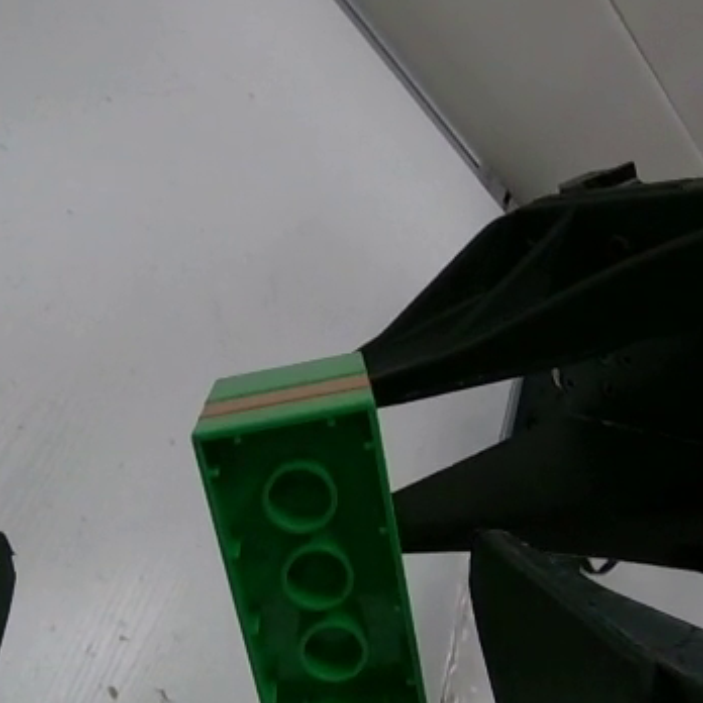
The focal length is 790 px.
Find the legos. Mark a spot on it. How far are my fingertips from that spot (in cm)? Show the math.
Where the fingertips would meet: at (235, 548), depth ~ 14.9 cm
Legos: at (312, 552), depth ~ 14.0 cm
Forward = object depth - fingertip depth = 14.0 - 14.9 = -0.9 cm
Right of the fingertips ~ 1.4 cm
Down from the fingertips ~ 0.0 cm
Total distance = sqrt(forward**2 + right**2 + down**2) = sqrt((-0.9)**2 + 1.4**2 + 0.0**2) = 1.7 cm
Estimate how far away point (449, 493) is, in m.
0.20
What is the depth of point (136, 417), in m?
0.40
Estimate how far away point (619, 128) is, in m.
0.73
